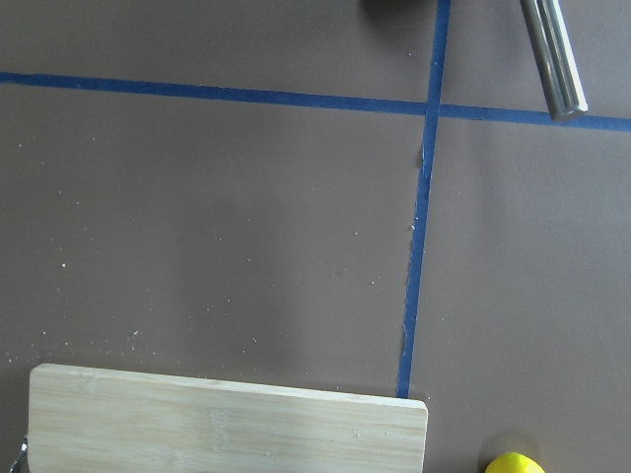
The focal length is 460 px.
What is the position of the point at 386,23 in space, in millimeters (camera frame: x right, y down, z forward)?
(56, -168, 360)

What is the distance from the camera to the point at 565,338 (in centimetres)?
37.7

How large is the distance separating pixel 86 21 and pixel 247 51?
13.5 cm

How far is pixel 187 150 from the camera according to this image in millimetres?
375

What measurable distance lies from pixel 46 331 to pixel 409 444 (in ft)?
1.058

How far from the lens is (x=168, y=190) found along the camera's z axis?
1.241 feet

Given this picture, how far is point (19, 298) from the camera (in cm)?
39.1

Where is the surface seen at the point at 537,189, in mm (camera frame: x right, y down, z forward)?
(178, -37, 368)

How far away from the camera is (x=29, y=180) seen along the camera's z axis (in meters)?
0.382

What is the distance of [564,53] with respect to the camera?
252 mm

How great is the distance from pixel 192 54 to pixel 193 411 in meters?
0.292

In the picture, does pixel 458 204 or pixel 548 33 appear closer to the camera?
pixel 548 33

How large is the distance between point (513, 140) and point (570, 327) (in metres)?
0.162

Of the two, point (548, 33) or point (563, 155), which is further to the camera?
point (563, 155)

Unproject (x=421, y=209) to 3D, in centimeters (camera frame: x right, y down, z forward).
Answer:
(8.5, -2.1, 37.2)

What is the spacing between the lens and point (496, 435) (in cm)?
38.6

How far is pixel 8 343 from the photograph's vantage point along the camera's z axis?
395 millimetres

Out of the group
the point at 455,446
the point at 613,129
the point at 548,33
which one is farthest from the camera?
the point at 455,446

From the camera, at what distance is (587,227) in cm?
36.9

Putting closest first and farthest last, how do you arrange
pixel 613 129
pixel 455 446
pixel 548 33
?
1. pixel 548 33
2. pixel 613 129
3. pixel 455 446

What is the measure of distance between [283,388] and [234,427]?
5.1cm

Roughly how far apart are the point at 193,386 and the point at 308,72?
273 mm
